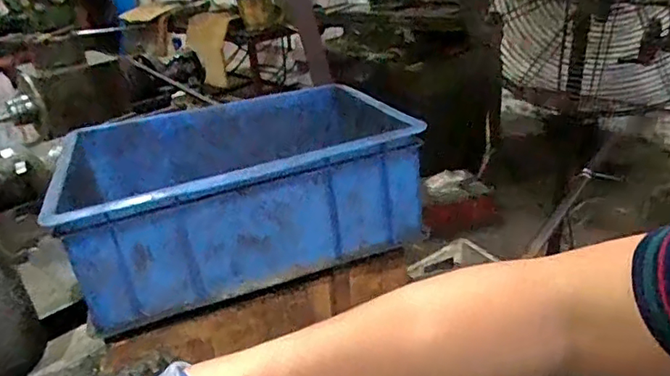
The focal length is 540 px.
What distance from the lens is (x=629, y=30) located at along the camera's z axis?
184.1cm

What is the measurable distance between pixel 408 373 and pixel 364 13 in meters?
2.47

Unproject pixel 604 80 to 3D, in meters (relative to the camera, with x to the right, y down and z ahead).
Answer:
(1.117, -0.445, 2.235)

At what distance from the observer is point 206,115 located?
800 millimetres

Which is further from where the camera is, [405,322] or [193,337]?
[193,337]

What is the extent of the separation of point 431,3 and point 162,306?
87.79 inches

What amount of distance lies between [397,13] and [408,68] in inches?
11.23

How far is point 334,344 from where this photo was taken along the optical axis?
0.28m

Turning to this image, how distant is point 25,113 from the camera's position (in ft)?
3.84

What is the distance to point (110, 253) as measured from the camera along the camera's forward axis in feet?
1.73

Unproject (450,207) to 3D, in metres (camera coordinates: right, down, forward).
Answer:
(0.527, 0.089, 2.466)

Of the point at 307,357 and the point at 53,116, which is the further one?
the point at 53,116

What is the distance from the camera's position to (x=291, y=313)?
2.079ft

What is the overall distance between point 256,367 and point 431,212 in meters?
2.19

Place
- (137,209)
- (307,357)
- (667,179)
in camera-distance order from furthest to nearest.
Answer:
(667,179) → (137,209) → (307,357)

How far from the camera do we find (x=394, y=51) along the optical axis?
2.68m

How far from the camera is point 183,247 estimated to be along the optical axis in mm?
556

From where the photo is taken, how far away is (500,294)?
282 mm

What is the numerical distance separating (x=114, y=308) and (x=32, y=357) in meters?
0.11

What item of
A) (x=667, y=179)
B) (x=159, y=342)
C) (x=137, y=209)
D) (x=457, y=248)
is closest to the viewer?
(x=137, y=209)

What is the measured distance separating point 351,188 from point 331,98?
0.27 meters

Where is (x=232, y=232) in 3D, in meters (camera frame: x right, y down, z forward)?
(-0.107, 0.047, 0.567)

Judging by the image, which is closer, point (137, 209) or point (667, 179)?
point (137, 209)
